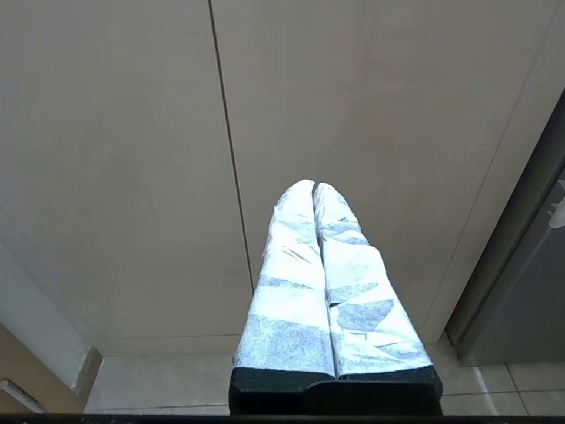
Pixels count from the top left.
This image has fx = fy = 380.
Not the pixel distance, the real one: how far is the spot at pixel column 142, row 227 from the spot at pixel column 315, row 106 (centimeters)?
39.9 centimeters
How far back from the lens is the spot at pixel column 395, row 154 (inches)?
25.8 inches
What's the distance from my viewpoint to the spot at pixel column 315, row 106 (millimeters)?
583 millimeters
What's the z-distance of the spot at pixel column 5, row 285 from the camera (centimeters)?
71.4 centimeters
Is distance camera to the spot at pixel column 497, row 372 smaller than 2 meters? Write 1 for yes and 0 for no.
1
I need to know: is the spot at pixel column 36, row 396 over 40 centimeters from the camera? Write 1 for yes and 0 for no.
1
